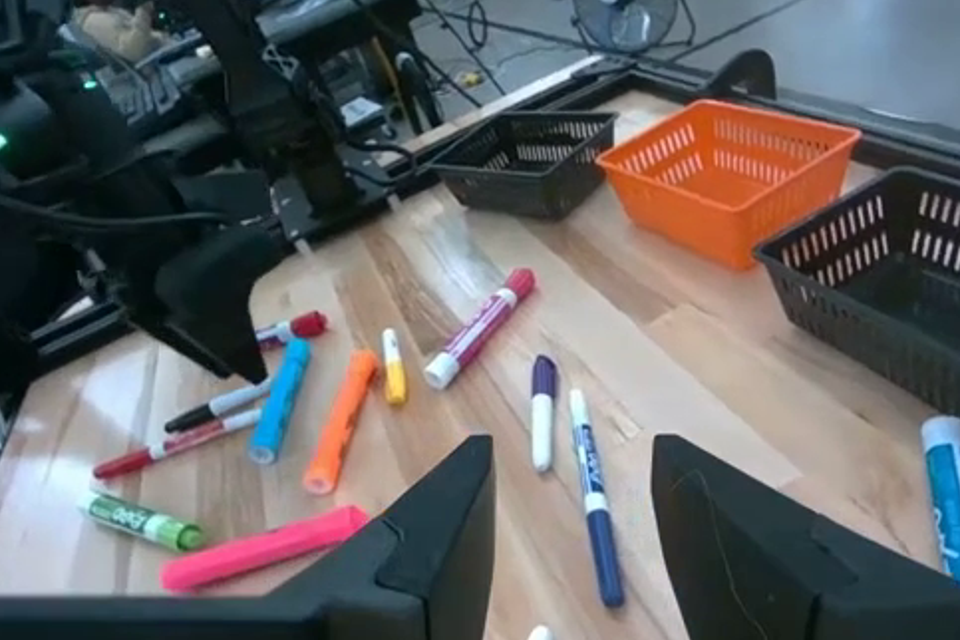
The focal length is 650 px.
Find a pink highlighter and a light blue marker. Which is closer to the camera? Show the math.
Pink highlighter: pixel (245, 553), depth ~ 35.6 cm
Light blue marker: pixel (277, 410), depth ~ 45.2 cm
Comparison: 35.6 < 45.2
Closer to the camera: pink highlighter
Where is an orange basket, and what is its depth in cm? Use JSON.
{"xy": [732, 169], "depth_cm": 52.0}
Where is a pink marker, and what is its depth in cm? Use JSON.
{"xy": [462, 348], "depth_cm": 43.9}
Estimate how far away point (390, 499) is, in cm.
37.4
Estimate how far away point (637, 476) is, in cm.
33.2
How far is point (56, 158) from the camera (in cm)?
31.4
